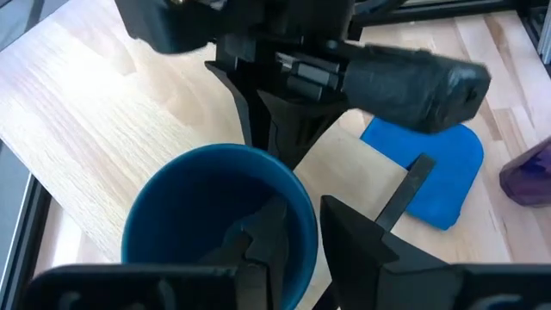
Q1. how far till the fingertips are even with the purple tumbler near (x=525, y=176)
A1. 19.1 centimeters

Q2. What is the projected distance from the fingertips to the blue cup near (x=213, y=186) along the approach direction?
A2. 3.5 centimeters

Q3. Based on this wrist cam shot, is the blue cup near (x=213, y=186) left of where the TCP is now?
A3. yes

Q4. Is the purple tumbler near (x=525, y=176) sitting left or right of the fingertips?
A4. right

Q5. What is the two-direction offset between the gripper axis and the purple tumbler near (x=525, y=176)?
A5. right: 27.0 centimeters / down: 7.1 centimeters

